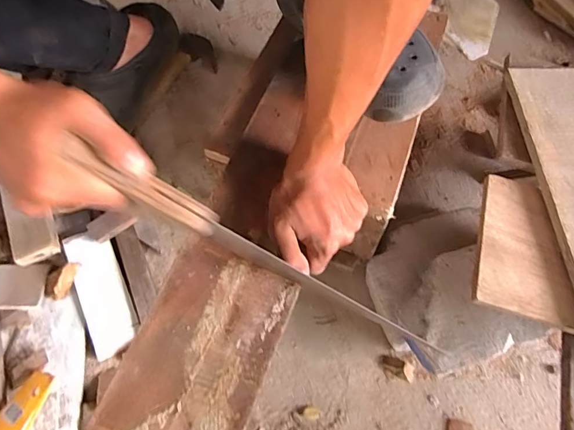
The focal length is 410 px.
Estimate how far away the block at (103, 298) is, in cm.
58.4
